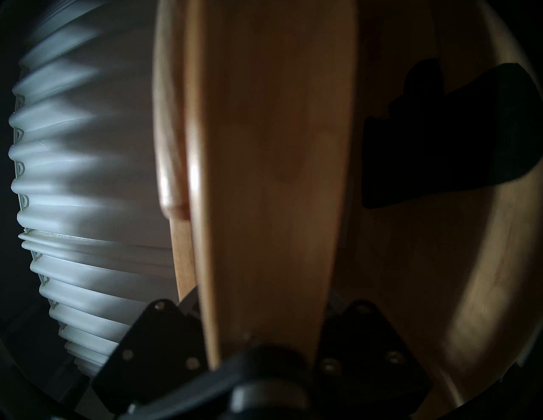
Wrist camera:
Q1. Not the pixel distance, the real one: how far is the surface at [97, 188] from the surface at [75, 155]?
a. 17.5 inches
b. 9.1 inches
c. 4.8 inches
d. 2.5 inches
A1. b.

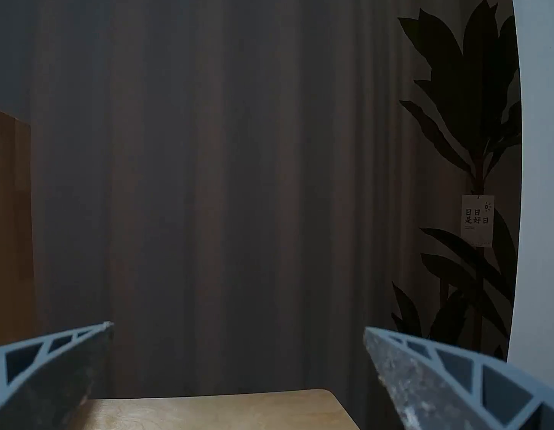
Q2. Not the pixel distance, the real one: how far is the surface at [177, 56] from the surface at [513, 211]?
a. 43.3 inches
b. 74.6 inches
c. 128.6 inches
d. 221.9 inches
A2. a.

